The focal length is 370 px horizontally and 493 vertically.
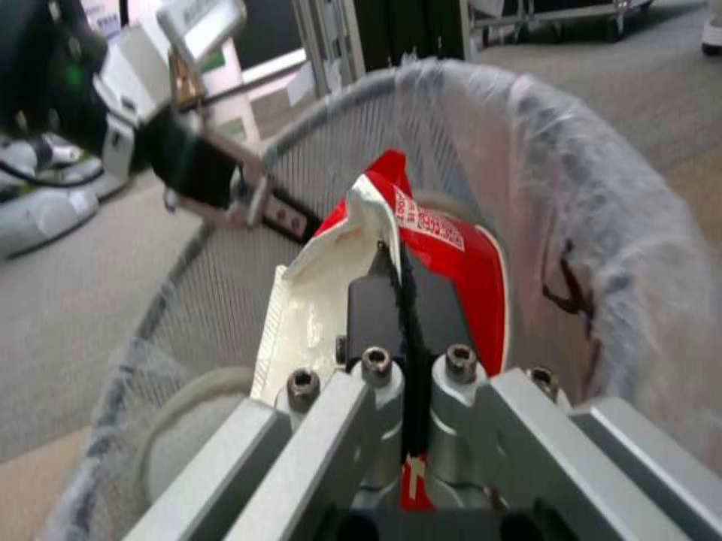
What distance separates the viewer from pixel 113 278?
1510mm

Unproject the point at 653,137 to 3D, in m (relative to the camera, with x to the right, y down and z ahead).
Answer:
(0.891, -0.306, 1.091)

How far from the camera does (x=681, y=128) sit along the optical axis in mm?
1077

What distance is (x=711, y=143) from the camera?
971 mm

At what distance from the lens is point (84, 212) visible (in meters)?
2.236

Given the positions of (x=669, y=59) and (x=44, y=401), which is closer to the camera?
(x=44, y=401)

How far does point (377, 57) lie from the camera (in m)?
1.380

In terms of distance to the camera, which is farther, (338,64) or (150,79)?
(338,64)

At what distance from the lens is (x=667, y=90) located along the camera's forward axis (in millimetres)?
1309

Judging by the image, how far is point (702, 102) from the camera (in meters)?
1.158

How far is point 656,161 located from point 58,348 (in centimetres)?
187.9

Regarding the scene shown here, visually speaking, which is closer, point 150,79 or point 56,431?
point 150,79

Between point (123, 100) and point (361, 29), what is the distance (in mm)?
1313

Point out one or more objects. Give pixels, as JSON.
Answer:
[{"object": "red-and-white wrapper", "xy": [420, 248]}]

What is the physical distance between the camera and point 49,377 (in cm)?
109.0

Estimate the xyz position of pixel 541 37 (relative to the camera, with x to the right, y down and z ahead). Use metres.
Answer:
(1.271, -1.234, 2.526)

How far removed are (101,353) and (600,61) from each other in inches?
92.14

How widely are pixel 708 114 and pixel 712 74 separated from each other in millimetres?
336
